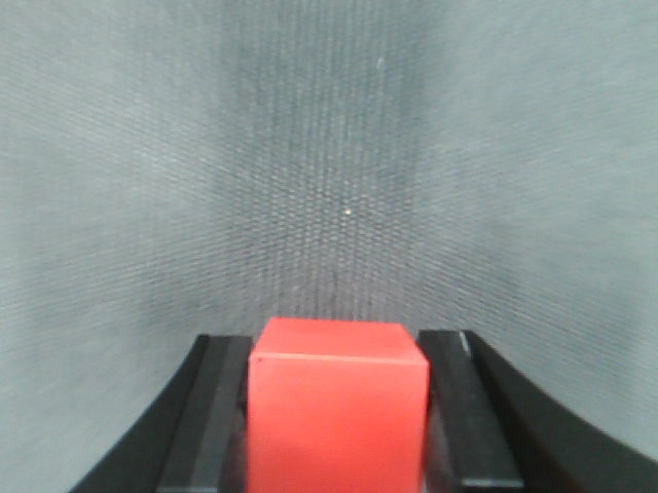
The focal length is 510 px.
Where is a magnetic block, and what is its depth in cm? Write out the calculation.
Pixel: (336, 401)
Edge pixels: (247, 405), (425, 408)
Apparent size = √((425 - 247)² + (408 - 405)²) = 178 px
Real size ≈ 3.2 cm
Distance = focal length × real size / apparent size = 510 × 3.2 / 178 = 9.2 cm
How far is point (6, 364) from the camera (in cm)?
13.5
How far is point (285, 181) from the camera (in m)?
0.136
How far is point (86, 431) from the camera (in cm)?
13.7
